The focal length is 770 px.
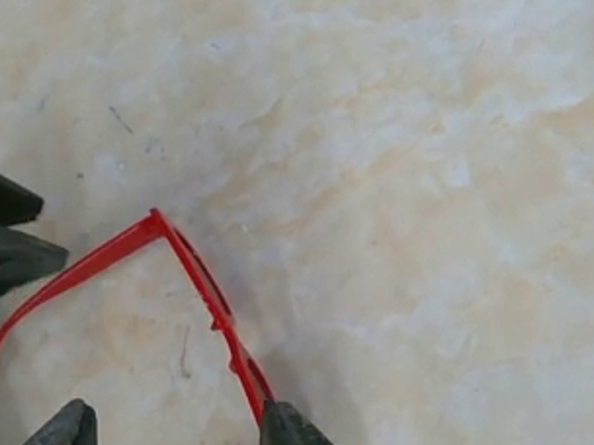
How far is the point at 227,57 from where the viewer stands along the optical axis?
1.399 feet

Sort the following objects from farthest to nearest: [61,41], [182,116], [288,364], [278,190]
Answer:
[61,41]
[182,116]
[278,190]
[288,364]

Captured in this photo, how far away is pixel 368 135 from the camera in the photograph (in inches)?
15.36

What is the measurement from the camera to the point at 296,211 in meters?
0.387

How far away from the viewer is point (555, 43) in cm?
38.2

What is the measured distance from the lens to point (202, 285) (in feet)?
1.246

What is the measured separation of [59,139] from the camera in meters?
0.439

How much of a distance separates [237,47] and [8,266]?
181 millimetres

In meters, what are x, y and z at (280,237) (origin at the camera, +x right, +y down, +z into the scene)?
(-0.009, 0.008, 0.385)

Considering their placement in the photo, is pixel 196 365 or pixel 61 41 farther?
pixel 61 41

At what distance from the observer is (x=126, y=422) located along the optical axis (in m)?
0.373

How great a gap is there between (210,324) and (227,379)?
2.9 cm

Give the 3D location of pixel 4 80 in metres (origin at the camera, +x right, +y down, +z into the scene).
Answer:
(-0.180, -0.087, 0.464)

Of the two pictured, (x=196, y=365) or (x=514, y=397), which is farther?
(x=196, y=365)

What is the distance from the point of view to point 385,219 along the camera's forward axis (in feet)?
1.227

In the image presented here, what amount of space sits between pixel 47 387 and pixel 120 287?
6.6 centimetres

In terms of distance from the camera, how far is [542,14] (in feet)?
1.274

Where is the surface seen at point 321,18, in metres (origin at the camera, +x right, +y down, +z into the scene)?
(0.011, -0.106, 0.419)

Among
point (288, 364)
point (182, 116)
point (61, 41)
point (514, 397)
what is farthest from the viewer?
point (61, 41)

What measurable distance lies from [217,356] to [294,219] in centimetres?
7.7

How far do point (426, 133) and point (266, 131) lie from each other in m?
0.081

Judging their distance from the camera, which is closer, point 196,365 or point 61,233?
point 196,365

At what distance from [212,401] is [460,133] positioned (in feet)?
0.570
